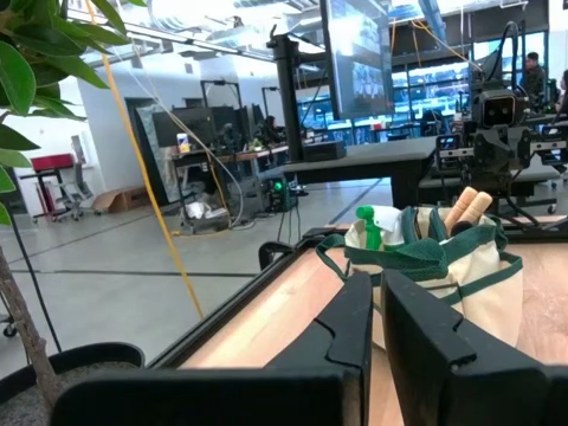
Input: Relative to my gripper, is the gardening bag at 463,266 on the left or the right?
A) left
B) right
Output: B
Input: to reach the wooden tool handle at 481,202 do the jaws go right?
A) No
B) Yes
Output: B
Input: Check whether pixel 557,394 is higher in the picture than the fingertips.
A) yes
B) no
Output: B
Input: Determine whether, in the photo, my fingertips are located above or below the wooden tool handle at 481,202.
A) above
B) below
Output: B
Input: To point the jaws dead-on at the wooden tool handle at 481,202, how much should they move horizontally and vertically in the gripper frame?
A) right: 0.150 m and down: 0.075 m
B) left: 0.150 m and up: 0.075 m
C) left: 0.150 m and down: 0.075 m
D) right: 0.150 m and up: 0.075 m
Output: A
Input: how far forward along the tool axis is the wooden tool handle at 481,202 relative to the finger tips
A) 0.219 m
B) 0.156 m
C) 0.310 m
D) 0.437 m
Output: C
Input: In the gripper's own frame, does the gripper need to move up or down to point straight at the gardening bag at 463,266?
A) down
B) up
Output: A
